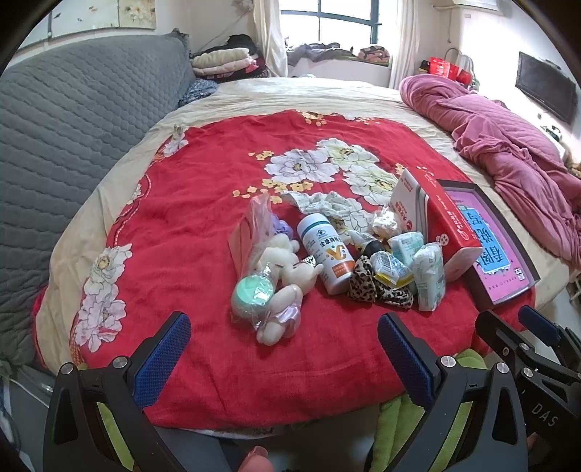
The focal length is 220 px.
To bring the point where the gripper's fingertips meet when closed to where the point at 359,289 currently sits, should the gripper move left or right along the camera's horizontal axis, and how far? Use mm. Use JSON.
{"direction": "right", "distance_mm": 84}

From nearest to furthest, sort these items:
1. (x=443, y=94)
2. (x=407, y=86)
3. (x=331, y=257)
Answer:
(x=331, y=257) → (x=443, y=94) → (x=407, y=86)

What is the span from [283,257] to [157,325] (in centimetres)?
18.6

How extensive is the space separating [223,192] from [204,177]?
0.282 ft

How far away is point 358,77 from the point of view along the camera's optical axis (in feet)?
7.32

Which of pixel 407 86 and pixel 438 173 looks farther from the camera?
pixel 407 86

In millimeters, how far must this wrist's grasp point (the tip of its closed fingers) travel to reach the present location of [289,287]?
102

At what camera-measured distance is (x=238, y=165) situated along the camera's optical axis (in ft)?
1.57

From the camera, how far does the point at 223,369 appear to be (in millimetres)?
210

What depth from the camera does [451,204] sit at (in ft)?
0.91

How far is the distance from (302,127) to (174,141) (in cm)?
40.8

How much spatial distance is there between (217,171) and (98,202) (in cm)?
33.5

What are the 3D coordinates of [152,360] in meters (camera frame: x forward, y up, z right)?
(0.069, -0.044, -0.053)

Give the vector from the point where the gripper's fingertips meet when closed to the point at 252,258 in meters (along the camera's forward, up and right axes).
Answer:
(0.116, 0.024, -0.037)

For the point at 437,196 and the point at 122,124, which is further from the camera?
the point at 122,124

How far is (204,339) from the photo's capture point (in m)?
0.23

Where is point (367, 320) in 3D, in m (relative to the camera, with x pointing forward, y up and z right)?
(0.241, -0.084, 0.095)

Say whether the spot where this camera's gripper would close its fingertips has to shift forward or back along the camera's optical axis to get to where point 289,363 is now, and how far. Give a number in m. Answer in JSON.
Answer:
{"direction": "forward", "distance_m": 0.090}

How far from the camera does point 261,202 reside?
10.46 inches

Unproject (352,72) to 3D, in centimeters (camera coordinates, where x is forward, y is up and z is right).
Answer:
(218.5, 232.4, 87.2)

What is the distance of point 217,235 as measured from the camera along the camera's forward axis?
0.34m

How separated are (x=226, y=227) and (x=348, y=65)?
3060mm

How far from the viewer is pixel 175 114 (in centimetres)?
82.0

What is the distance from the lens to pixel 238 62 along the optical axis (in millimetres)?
1331

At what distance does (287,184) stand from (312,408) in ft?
1.24

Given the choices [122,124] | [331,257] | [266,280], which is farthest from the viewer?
[122,124]

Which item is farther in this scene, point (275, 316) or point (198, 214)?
point (198, 214)
